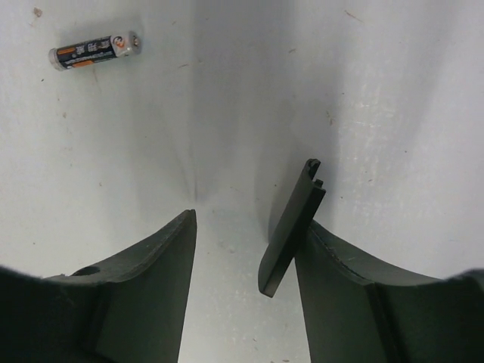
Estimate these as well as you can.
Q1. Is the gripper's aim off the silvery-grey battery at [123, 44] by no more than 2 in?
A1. no

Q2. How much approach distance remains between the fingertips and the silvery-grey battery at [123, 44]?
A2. About 4.7 cm.

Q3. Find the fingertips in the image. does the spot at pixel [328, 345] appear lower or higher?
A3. Lower.

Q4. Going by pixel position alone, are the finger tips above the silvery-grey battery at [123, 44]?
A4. No.

